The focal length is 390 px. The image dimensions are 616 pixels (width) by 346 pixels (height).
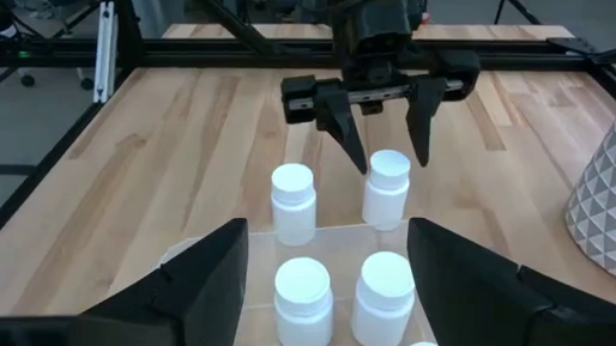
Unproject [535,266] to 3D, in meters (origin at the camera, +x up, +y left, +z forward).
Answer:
(-0.083, -0.200, 0.347)

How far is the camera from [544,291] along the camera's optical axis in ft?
0.224

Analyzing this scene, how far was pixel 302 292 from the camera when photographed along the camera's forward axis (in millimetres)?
245

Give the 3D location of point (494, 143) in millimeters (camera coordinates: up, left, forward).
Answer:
(37, -227, 481)

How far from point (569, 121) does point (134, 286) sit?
1.917 ft

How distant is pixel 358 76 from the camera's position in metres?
0.366

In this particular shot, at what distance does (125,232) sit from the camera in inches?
14.94

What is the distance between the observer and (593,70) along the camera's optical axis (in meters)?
0.599

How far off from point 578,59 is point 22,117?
2.431 meters

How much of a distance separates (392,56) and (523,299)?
327 mm

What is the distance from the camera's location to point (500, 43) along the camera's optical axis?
647mm

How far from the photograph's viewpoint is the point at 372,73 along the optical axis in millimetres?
363

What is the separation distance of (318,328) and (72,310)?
0.210m

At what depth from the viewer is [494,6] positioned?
3.135 meters

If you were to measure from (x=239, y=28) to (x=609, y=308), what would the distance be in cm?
60.7

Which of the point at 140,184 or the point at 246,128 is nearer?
the point at 140,184

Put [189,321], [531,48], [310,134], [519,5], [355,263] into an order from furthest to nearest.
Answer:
[519,5], [531,48], [310,134], [355,263], [189,321]

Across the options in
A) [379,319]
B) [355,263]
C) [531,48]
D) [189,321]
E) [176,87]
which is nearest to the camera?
[189,321]

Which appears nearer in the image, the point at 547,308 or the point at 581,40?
the point at 547,308

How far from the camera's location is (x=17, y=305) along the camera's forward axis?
0.319 m

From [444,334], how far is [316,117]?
0.299 m

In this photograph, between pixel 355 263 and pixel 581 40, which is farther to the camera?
pixel 581 40

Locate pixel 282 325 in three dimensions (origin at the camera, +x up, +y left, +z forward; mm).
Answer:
(-102, 18, 263)
